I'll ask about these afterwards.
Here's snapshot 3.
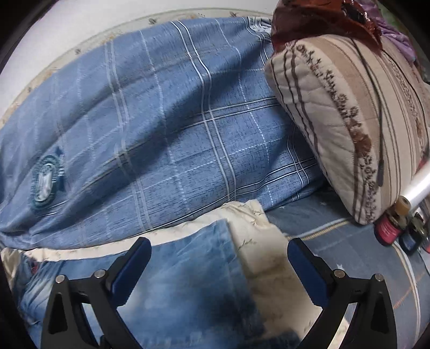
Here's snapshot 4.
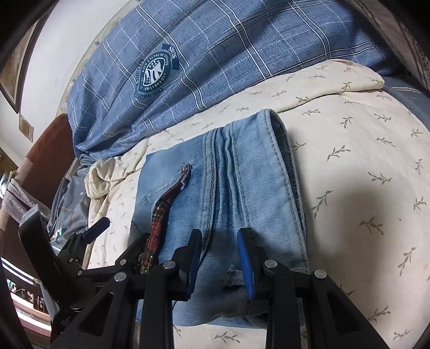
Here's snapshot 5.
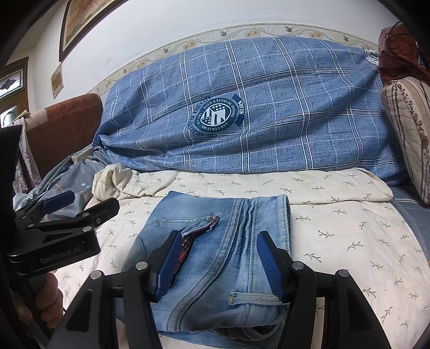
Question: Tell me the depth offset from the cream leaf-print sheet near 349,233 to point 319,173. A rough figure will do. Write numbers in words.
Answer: fourteen centimetres

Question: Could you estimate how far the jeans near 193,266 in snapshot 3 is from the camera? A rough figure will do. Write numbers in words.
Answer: nineteen centimetres

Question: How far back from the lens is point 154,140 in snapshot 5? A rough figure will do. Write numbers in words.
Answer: forty-four centimetres

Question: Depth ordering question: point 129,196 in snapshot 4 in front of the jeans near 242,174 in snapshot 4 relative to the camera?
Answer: no

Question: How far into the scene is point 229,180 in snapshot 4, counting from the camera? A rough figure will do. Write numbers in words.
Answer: fourteen centimetres

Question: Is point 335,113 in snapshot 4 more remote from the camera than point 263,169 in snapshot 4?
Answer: yes

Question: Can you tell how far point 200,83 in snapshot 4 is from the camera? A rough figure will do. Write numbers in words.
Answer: thirty-two centimetres

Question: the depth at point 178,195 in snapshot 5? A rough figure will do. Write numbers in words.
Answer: twenty-nine centimetres

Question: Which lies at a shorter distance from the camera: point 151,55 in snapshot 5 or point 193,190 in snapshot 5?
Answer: point 193,190 in snapshot 5

